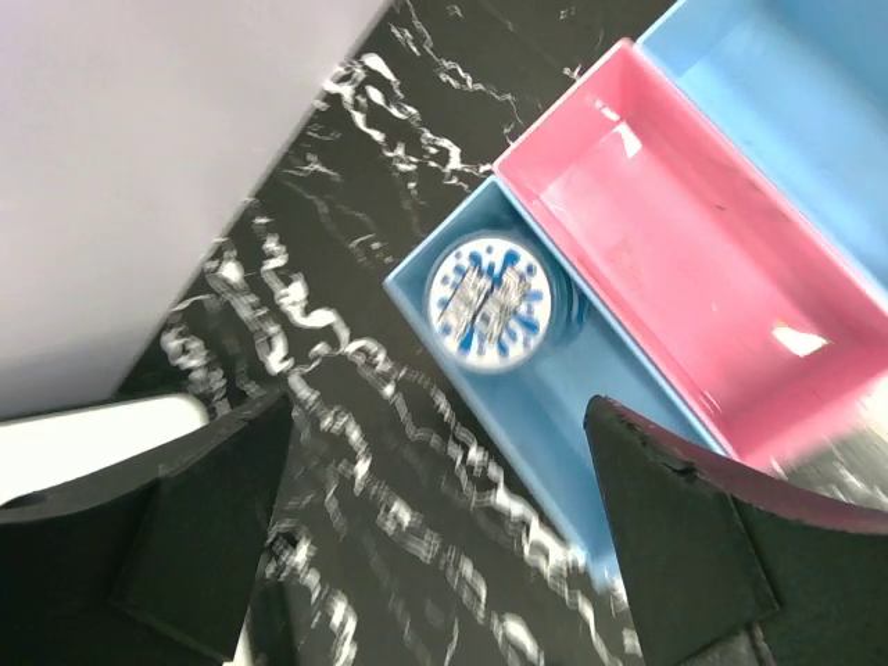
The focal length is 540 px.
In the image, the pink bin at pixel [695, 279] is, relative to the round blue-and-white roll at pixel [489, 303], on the right.
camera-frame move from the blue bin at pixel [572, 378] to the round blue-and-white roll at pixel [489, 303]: 0.050 m left, 0.038 m up and 0.057 m back
